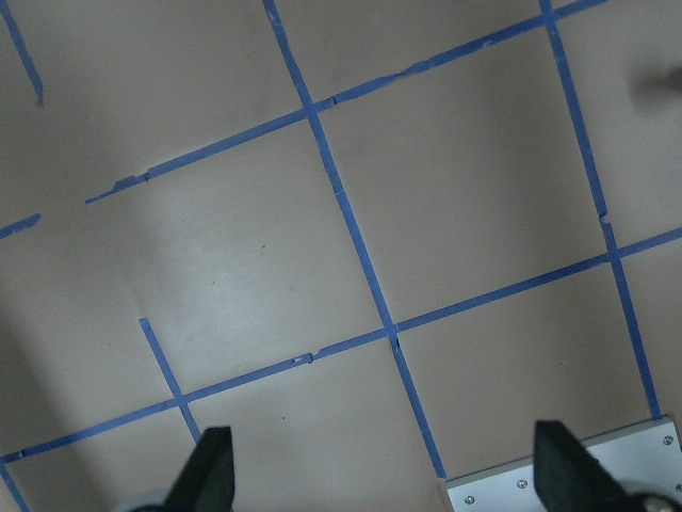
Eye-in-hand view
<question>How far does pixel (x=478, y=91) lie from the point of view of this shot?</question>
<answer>475 millimeters</answer>
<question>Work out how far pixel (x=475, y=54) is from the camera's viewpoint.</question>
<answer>469 millimeters</answer>
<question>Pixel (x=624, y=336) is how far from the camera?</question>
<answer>520 millimeters</answer>
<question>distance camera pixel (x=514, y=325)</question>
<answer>522 millimeters</answer>
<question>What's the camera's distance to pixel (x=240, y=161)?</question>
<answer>498 millimeters</answer>
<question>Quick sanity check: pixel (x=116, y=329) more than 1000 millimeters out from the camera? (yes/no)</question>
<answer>No</answer>
